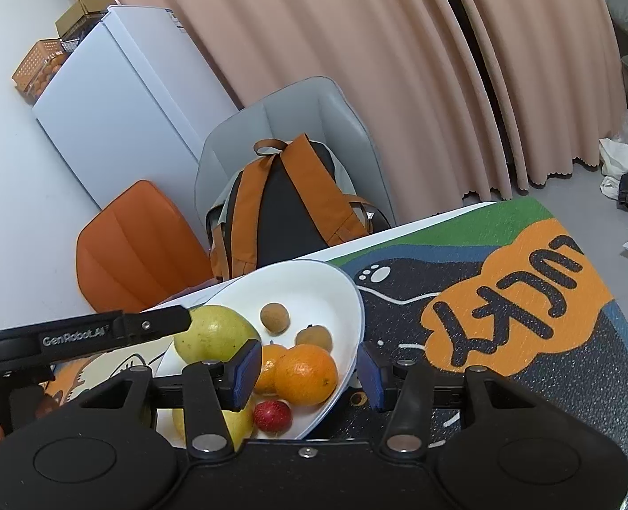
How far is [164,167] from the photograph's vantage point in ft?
3.192

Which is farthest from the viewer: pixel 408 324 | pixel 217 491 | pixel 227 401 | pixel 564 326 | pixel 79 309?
pixel 79 309

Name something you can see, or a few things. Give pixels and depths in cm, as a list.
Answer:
- red fruit [272, 415]: 19.7 cm
- white plate [324, 285]: 27.5 cm
- yellow-green pear [213, 332]: 25.1 cm
- white fridge [119, 107]: 85.0 cm
- mat [520, 295]: 20.6 cm

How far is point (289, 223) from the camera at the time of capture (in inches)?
23.65

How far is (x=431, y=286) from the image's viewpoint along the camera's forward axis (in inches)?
10.12

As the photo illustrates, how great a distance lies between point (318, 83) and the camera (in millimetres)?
628

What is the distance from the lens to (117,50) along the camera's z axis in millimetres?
737

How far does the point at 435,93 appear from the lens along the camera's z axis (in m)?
1.177

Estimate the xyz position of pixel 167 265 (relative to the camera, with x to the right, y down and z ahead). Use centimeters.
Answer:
(-48.4, 3.1, 102.5)

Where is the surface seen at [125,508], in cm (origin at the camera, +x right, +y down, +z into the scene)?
(-2.9, 3.8, 3.3)

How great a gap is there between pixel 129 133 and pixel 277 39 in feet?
2.216

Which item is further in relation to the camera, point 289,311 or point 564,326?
point 289,311

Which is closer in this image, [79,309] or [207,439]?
[207,439]

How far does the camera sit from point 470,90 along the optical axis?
110.9cm

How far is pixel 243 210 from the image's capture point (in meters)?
0.654

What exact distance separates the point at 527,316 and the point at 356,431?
13.8 centimetres

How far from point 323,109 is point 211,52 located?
0.866 metres

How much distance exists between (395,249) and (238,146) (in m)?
0.565
